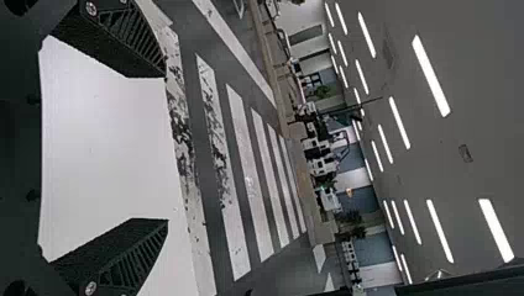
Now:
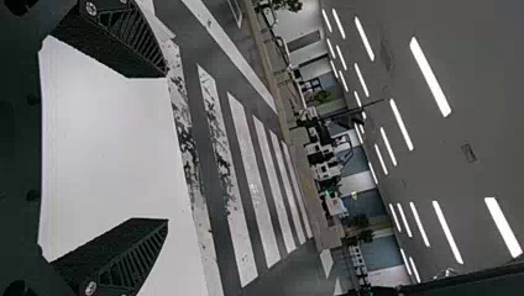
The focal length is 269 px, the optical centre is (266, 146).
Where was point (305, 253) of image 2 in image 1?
[299, 248]
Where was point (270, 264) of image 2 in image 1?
[263, 258]
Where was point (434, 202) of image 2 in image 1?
[428, 201]
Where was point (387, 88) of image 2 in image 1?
[386, 86]
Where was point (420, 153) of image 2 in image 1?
[417, 152]
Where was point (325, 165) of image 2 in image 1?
[321, 161]
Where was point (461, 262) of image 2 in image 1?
[452, 261]
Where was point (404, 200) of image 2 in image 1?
[398, 198]
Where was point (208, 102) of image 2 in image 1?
[206, 93]
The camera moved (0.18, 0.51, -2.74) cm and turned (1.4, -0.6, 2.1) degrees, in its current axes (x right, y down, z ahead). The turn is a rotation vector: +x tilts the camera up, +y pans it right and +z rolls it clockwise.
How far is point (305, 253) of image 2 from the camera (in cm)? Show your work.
Same point in image 1: (299, 248)
Lens distortion: small
With the camera's turn undone = (299, 248) rotated by (-1.4, 0.6, -2.1) degrees = (306, 254)
Shift in x = 306 - 305 = 1 px, too small to triangulate
Estimated depth ≈ 486.7 cm
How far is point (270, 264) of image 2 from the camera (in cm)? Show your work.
Same point in image 1: (263, 258)
Lens distortion: small
With the camera's turn undone = (263, 258) rotated by (-1.4, 0.6, -2.1) degrees = (270, 266)
Shift in y = 266 - 264 = 2 px, too small to triangulate
Estimated depth ≈ 301.5 cm
